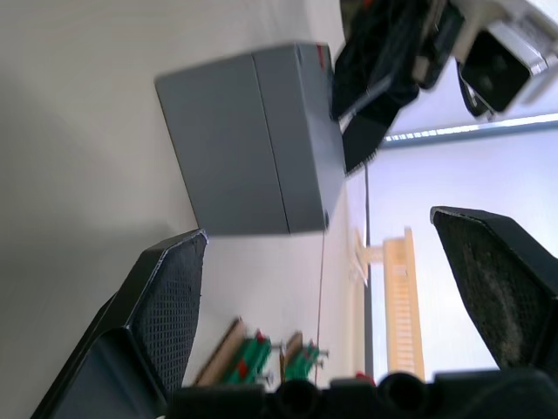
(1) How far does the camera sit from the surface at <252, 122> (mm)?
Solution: 117 mm
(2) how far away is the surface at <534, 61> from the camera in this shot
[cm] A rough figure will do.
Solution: 16 cm
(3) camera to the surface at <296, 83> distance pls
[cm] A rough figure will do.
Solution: 11 cm
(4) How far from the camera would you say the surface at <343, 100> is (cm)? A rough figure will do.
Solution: 14 cm
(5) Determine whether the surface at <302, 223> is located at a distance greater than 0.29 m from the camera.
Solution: No
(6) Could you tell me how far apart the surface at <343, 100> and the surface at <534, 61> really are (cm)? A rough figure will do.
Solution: 10 cm
